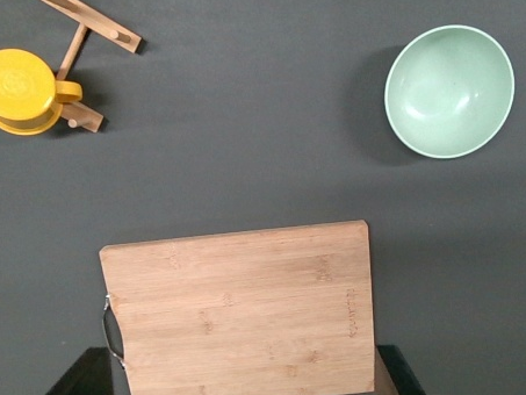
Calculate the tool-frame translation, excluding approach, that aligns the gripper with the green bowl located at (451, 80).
It's 8.2in right and 6.7in up.
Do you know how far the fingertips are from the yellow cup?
Roughly 14.8in.
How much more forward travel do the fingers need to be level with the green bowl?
Around 13.9in to go.
